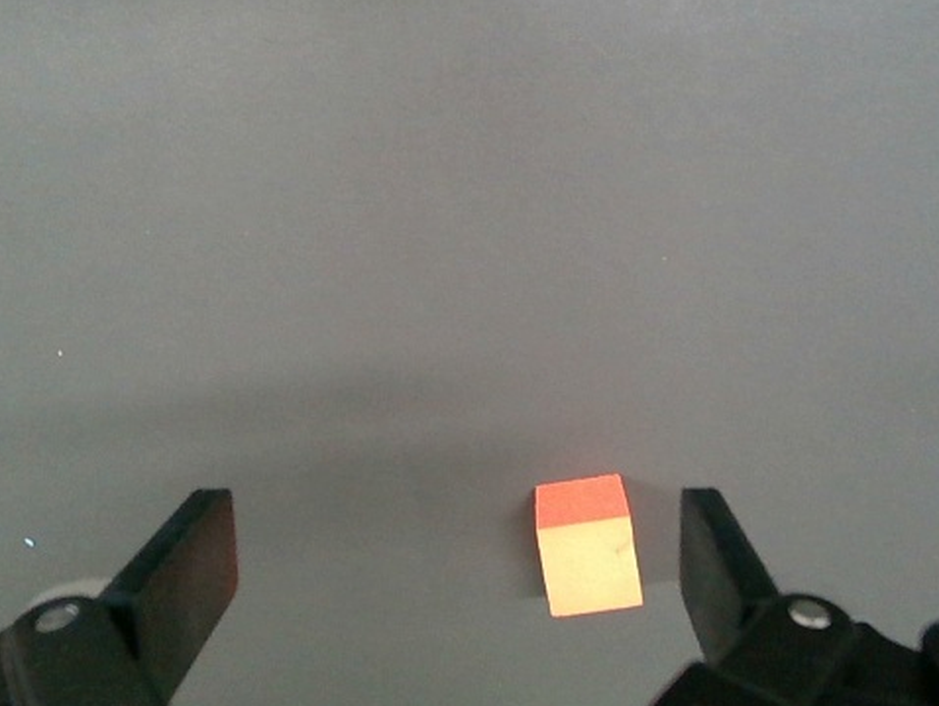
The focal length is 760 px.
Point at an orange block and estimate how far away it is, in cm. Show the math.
Position in the image: (580, 514)
Edges: (541, 553), (632, 539)
Span in pixels = sqrt((632 - 541)^2 + (553 - 539)^2) = 92 px
Actual span ≈ 5.9 cm
Depth = focal length * actual span / span in pixels = 760 * 5.9 / 92 = 48.7 cm
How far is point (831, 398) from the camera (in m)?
0.521
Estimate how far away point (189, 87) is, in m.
0.509
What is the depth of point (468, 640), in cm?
56.3
